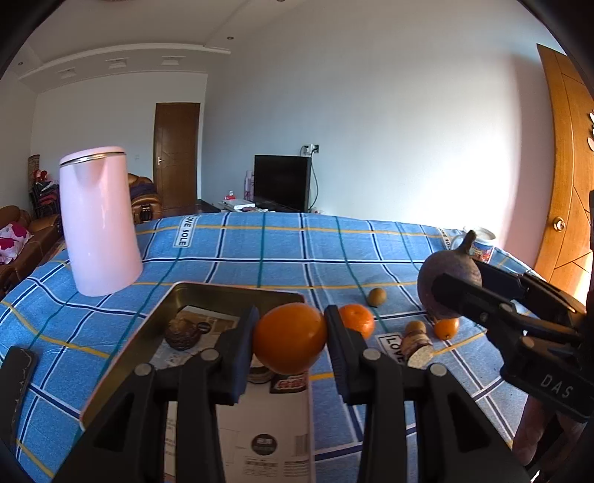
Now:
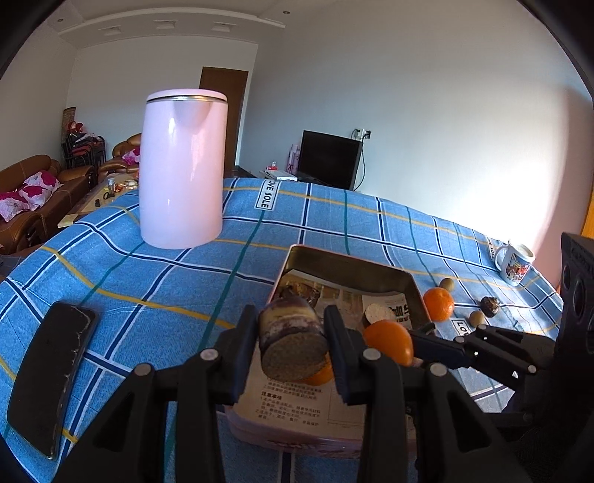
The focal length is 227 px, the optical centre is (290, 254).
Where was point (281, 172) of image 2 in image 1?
[240, 200]
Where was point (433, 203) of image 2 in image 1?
[390, 205]
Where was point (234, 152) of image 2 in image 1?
[196, 186]
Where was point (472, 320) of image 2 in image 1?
[407, 332]
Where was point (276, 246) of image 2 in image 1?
hidden
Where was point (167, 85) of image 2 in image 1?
[123, 125]
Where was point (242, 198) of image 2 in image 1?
[163, 239]
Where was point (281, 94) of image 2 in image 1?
[232, 122]
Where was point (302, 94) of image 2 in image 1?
[251, 119]
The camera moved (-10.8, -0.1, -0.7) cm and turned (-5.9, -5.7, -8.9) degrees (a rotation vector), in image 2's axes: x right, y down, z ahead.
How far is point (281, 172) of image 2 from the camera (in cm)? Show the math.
In image 1: (240, 200)
Lens distortion: small
With the camera's turn undone = (240, 200) rotated by (5.9, 5.7, 8.9) degrees = (273, 170)
Parallax in x = 273 - 281 = -8 px, too small to triangulate
Depth ≈ 227.5 cm
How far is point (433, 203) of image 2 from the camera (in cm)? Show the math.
In image 1: (390, 205)
Lens distortion: too large to triangulate
Depth ≈ 121.1 cm
